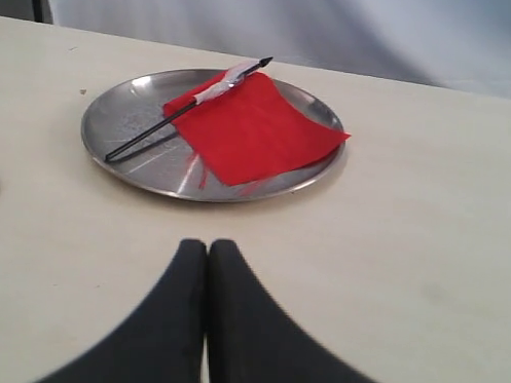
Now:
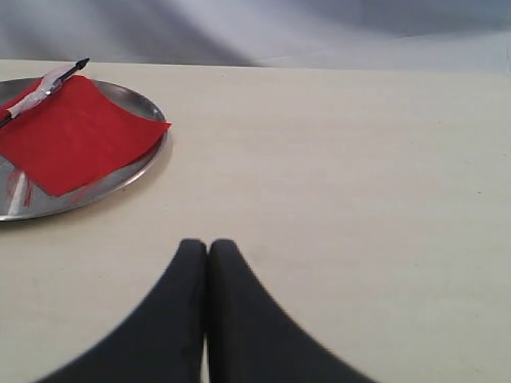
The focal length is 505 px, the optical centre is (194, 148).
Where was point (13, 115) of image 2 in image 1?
[198, 102]
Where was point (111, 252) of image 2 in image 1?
[276, 251]
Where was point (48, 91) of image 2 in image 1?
[232, 84]
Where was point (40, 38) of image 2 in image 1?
[219, 31]
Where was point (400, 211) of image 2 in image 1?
out of view
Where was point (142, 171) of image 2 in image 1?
[315, 179]
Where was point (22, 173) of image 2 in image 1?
[198, 157]
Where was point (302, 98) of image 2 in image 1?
[502, 131]
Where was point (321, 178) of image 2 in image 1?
out of view
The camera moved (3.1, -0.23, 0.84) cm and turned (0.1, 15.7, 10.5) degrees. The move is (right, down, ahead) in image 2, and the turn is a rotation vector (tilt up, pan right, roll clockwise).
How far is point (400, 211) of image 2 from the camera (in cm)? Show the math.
In image 1: out of view, so can't triangulate
Depth by eye ≈ 42.9 cm
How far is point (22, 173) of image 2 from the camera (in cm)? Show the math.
In image 1: (198, 157)
Lens distortion: small
Corrected for the turn = (198, 157) rotated by (-0.1, -15.7, -10.5) degrees = (59, 170)
Shift in x = 59 − 22 = 37 px
Pixels from centre = 59 − 194 = -135 px
Depth = (focal length × move right − pixels from centre × move ahead) ÷ shift = (505 × 3.1 − (-135) × 0.84) ÷ 37 = (1565.5 − (-113.4)) ÷ 37 = 1678.9 ÷ 37 = 45.4 cm
